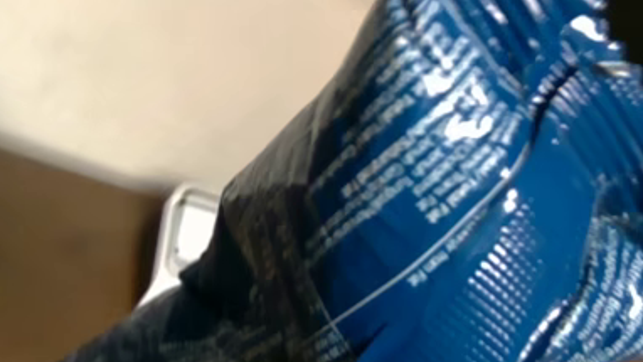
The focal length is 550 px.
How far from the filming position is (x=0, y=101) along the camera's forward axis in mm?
543

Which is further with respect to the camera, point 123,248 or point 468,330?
point 123,248

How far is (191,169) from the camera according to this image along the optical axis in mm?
664

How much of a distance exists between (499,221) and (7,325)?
0.527 m

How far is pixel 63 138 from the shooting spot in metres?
0.596

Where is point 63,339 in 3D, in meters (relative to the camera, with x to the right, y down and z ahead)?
(-0.233, 0.143, 0.513)

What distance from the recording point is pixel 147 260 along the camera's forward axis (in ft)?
2.022

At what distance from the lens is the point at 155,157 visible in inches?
25.16

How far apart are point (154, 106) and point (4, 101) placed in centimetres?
13.9

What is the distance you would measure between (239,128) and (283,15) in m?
0.155

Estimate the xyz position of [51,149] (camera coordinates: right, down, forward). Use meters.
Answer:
(-0.291, -0.035, 0.604)

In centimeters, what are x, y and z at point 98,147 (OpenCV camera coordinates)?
(-24.4, -3.8, 61.3)

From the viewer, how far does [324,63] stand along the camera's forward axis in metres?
0.566

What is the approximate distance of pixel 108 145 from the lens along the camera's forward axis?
613 millimetres

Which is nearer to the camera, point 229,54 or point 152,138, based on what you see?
point 229,54

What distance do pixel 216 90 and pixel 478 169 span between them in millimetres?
533

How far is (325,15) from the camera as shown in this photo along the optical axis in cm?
52.1

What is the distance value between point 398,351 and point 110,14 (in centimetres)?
49.1

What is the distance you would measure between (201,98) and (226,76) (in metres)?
0.040

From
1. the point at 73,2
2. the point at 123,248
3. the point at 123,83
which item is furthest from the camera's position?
the point at 123,248

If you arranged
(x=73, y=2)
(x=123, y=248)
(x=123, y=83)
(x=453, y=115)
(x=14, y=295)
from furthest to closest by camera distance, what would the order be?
(x=123, y=248) > (x=123, y=83) > (x=14, y=295) > (x=73, y=2) > (x=453, y=115)

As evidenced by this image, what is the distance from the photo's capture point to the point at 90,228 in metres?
0.591

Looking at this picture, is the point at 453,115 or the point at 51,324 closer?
the point at 453,115
